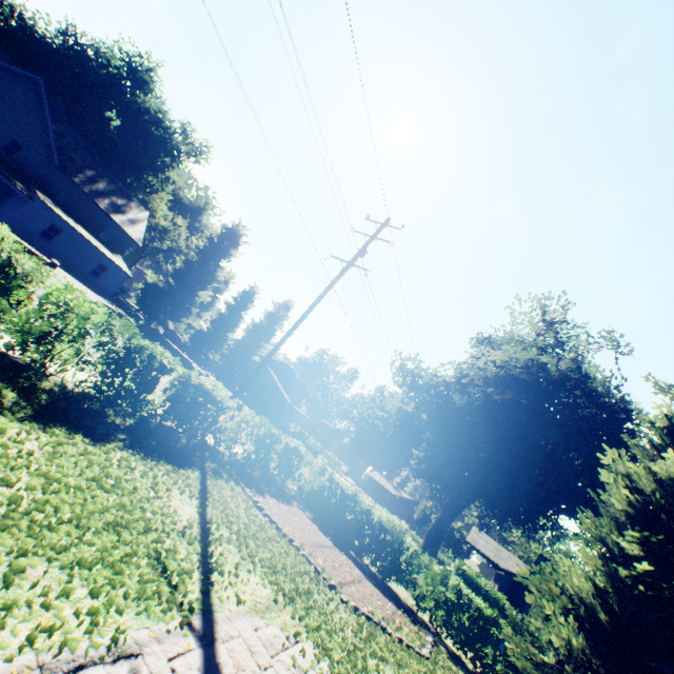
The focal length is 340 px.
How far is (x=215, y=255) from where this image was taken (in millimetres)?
36938

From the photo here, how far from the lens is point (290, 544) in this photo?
8.53m

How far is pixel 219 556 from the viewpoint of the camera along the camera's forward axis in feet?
18.6

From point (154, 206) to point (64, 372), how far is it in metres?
47.0

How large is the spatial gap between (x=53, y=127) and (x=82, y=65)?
18.0m

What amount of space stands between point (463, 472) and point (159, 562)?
2168 centimetres

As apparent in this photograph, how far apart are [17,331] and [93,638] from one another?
4.91 m

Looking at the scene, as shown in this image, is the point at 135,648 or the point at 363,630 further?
the point at 363,630

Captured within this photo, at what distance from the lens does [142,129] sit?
1870 inches

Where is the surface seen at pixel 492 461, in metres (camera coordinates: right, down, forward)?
(11.47, 9.21, 24.88)

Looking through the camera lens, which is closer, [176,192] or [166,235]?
[166,235]

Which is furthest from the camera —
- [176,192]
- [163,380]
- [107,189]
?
[176,192]

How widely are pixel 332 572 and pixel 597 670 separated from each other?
646cm

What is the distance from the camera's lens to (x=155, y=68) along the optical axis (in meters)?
47.2

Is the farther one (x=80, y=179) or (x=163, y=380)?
(x=80, y=179)

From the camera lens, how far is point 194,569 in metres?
4.79

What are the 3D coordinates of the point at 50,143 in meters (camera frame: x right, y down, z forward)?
(-26.46, -17.82, 31.08)

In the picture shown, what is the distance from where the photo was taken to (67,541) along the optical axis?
3604mm

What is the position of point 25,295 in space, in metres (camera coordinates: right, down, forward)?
(-5.80, -0.78, 6.28)

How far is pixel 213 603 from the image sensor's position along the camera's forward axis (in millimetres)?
4461

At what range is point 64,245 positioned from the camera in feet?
102

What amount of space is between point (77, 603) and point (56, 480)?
187 centimetres

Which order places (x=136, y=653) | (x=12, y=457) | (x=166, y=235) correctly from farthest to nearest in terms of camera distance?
(x=166, y=235), (x=12, y=457), (x=136, y=653)
